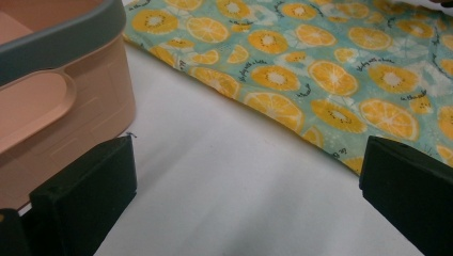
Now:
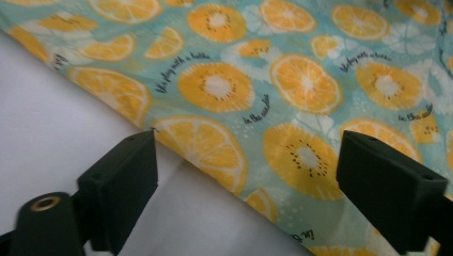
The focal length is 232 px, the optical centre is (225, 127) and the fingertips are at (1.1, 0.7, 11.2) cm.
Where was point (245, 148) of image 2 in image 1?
[301, 107]
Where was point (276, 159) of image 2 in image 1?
[320, 113]
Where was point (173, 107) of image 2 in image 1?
[254, 87]
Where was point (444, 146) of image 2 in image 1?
[436, 116]
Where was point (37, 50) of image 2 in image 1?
[168, 59]
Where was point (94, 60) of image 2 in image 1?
[199, 64]
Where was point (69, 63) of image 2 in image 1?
[188, 65]
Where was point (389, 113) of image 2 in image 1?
[394, 96]
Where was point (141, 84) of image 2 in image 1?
[231, 76]
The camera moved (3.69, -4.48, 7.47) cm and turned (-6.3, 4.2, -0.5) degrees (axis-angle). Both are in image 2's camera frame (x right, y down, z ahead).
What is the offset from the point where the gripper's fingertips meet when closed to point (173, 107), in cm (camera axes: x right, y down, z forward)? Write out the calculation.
In image 1: (254, 87)
Lens distortion: small
Without the rotation = (254, 87) rotated by (6.3, -4.2, 0.5) degrees = (238, 61)
Shift in x = 238 - 173 = 65 px
Pixels from centre = 238 - 225 = 13 px
Depth = (focal length * move right - pixels from centre * move ahead) / shift = (232 * 3.69 - 13 * 7.47) / 65 = (856.08 - 97.11) / 65 = 758.97 / 65 = 11.7 cm
Right of the camera = (x - centre x) * depth / focal length = (173 - 225) * 11.7 / 232 = -2.6 cm
Down from the camera = (y - centre y) * depth / focal length = (107 - 127) * 11.7 / 232 = -1.0 cm
Offset = (right, down, depth) - fingertips = (-2.6, -1.0, 11.7) - (1.1, 0.7, 11.2) = (-3.7, -1.7, 0.5) cm
Would the fingertips close on that exact spot? maybe
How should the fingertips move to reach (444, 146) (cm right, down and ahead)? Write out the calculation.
In image 1: (436, 116)
Lens distortion: small
Without the rotation = (436, 116) rotated by (6.3, -4.2, 0.5) degrees = (409, 93)
Shift in y = 93 - 146 = -53 px
Pixels from centre = 93 - 127 = -34 px
Depth = (focal length * move down - pixels from centre * move ahead) / shift = (232 * (-4.48) - (-34) * 7.47) / (-53) = (-1039.36 - (-253.98)) / (-53) = -785.38 / (-53) = 14.8 cm
Right of the camera ~ 14.2 cm
Down from the camera ~ 1.2 cm
Offset = (right, down, depth) - fingertips = (14.2, 1.2, 14.8) - (1.1, 0.7, 11.2) = (13.1, 0.5, 3.6) cm
Would the fingertips close on that exact spot? no
